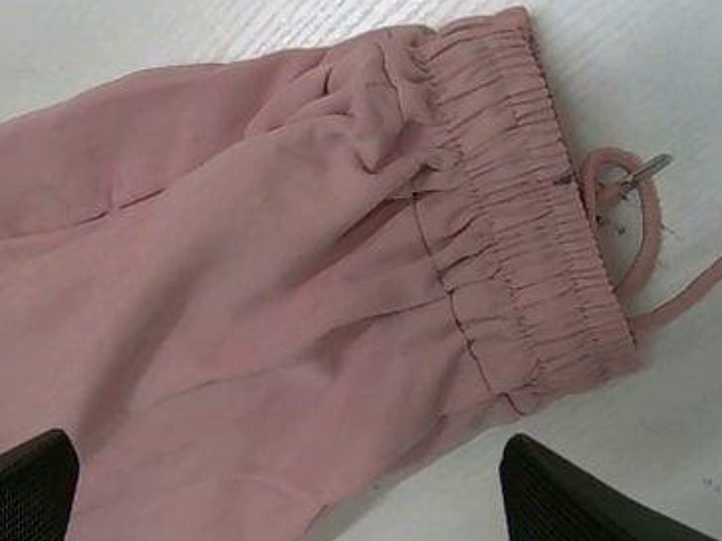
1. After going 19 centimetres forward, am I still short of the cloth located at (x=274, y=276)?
no
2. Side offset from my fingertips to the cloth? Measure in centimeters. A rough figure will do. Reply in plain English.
For the fingers to line up with the cloth, the hand should shift 1 centimetre left.
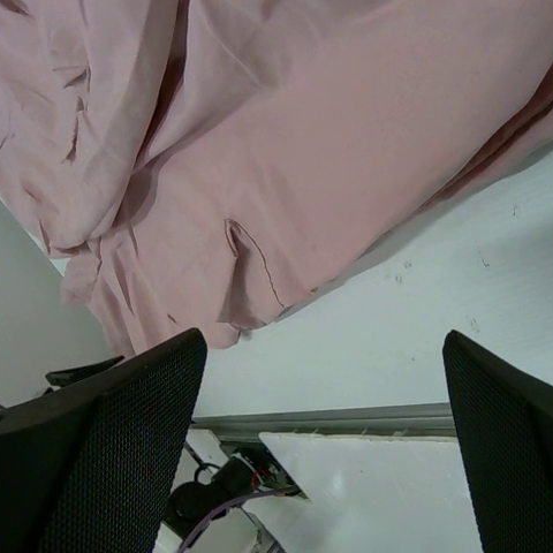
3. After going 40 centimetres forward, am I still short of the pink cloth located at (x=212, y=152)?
no
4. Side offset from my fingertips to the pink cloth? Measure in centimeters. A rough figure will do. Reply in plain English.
For the fingers to line up with the pink cloth, the hand should shift 9 centimetres left.
